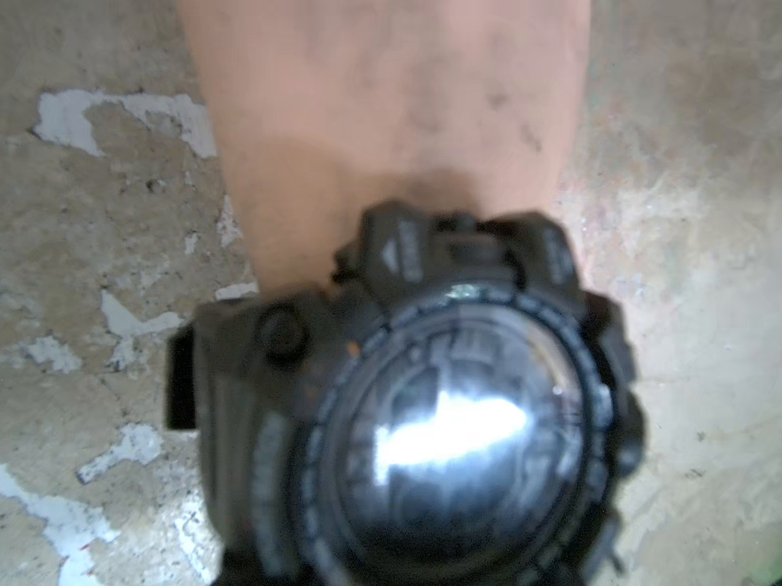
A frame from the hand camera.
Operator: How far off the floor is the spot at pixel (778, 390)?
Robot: Its height is 0.0 cm.
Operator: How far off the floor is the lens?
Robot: It's 12.2 cm up.
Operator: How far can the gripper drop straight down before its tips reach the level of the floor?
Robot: The tips are 3.6 cm up.
